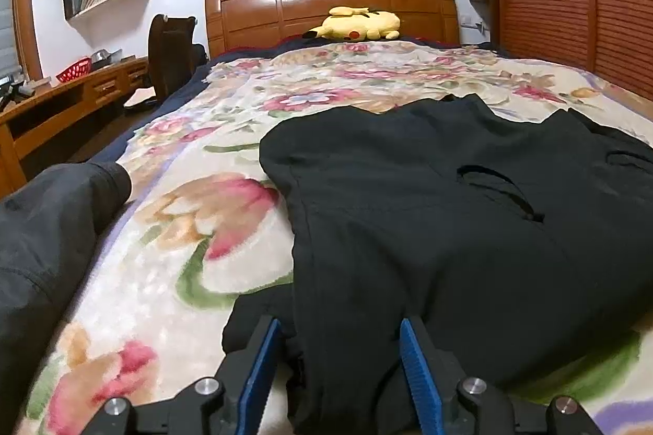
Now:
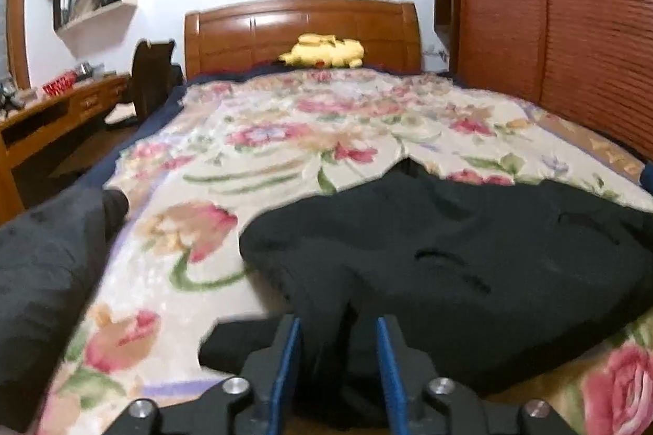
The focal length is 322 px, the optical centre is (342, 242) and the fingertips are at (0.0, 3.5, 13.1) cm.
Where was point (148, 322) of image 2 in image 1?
[138, 367]
